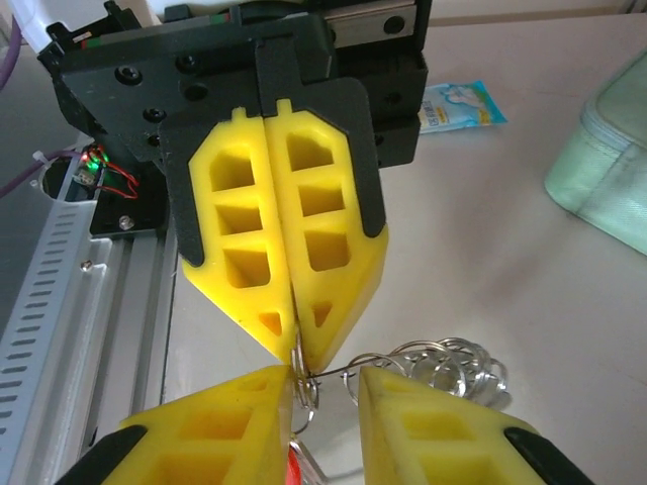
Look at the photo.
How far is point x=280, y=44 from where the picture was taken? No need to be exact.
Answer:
Around 100 mm
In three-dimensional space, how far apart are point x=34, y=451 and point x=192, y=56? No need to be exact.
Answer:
Around 291 mm
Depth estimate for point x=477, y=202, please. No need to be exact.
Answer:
Around 391 mm
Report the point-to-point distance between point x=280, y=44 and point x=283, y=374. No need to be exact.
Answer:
Around 80 mm
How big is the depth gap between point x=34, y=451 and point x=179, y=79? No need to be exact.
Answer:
Around 155 mm
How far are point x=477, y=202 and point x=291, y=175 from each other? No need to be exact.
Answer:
Around 339 mm
